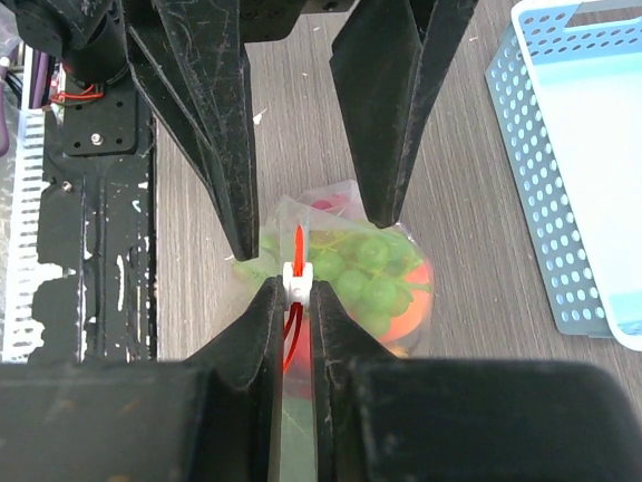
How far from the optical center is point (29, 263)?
38.5cm

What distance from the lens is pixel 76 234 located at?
15.46 inches

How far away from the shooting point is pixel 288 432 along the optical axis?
0.36 m

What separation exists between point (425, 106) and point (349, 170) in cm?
29.0

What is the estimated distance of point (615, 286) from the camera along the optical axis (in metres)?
0.41

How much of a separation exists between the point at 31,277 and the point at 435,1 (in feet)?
1.33

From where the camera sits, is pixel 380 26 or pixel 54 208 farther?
pixel 54 208

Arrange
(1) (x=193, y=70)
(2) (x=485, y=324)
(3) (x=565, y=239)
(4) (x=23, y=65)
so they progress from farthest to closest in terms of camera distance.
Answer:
(4) (x=23, y=65), (2) (x=485, y=324), (3) (x=565, y=239), (1) (x=193, y=70)

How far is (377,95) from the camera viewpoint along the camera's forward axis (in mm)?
145

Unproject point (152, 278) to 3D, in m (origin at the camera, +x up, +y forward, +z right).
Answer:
(-0.034, 0.392, -0.154)

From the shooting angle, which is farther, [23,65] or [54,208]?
[23,65]

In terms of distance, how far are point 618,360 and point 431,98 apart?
375 millimetres

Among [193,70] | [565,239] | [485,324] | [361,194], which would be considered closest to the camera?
[193,70]

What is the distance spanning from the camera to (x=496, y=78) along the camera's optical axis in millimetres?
427

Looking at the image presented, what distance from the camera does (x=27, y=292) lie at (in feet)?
1.24

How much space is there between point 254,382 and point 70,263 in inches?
15.33

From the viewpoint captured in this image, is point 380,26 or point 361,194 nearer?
point 380,26

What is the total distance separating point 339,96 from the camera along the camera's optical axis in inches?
6.62

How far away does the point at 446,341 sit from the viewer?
39.0 cm

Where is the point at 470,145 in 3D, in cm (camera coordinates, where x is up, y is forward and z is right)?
(9.4, 43.6, 14.8)

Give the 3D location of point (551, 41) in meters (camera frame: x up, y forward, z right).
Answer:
(0.192, 0.425, 0.222)

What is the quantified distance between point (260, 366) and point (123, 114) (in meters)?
0.41

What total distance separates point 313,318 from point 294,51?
40.4 centimetres
